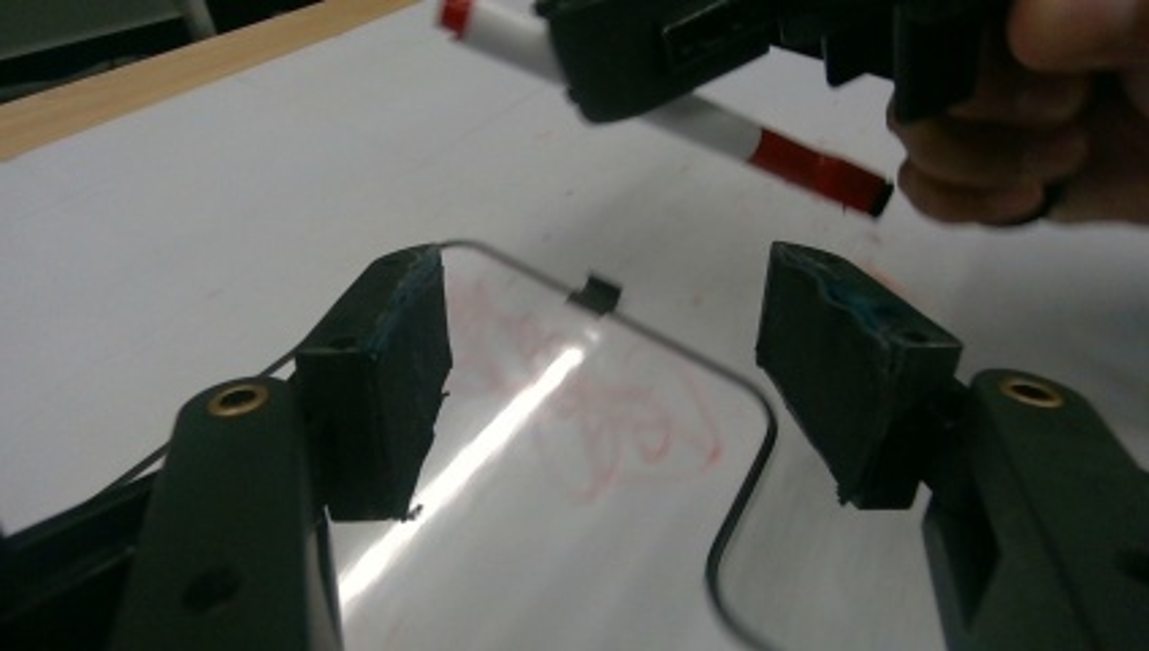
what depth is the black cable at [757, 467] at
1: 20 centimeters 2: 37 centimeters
1
